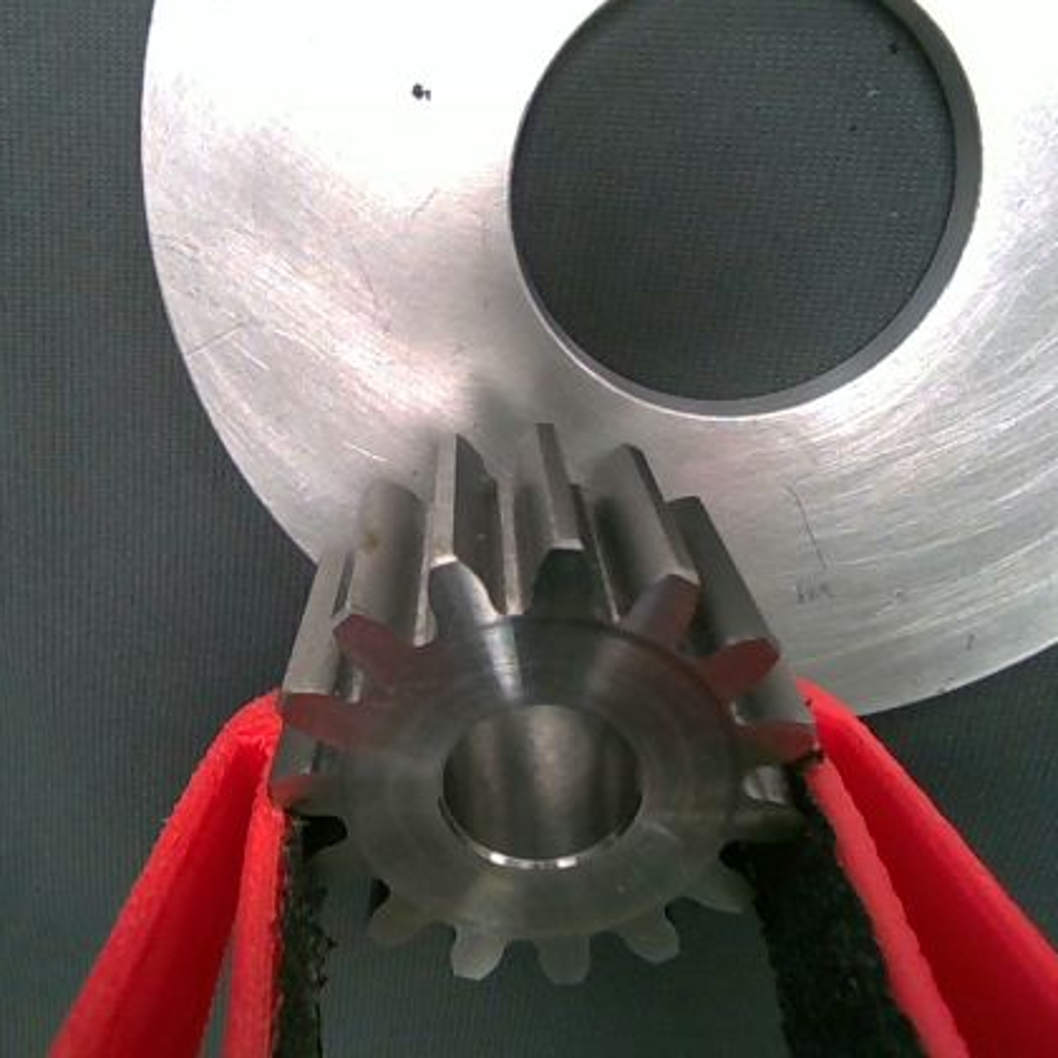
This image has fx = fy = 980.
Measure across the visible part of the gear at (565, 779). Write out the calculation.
Physical span ≈ 5.3 cm
Edge pixels: (388, 484), (671, 955)
Span in the image = √((671 - 388)² + (955 - 484)²) = 549 px
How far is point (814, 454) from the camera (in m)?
0.115
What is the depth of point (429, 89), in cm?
10.6
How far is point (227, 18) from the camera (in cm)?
10.5
